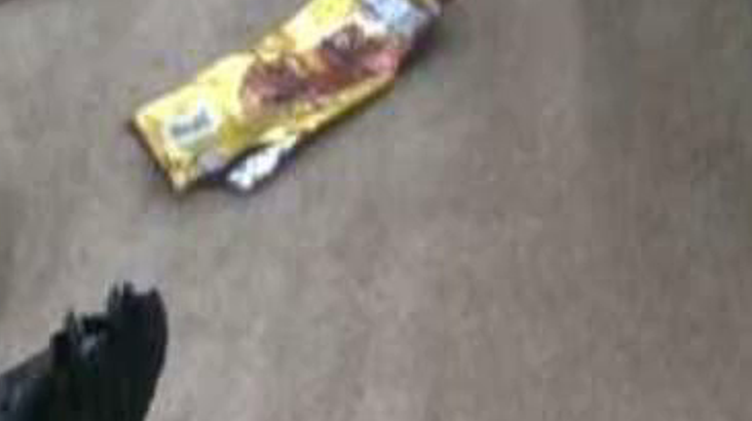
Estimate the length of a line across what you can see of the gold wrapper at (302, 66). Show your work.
True span ≈ 6.9 cm
Edges: (276, 30), (341, 118)
Apparent span = √((341 − 276)² + (118 − 30)²) = 109 px
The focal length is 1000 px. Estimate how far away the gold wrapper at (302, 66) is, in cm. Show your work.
Distance = focal length × true span / apparent span = 1000 × 6.9 / 109 = 63.3 cm
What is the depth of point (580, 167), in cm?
57.2
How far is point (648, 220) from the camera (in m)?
0.547
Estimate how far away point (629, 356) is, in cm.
50.5
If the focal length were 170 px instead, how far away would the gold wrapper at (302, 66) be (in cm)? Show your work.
Distance = focal length × true span / apparent span = 170 × 6.9 / 109 = 10.8 cm
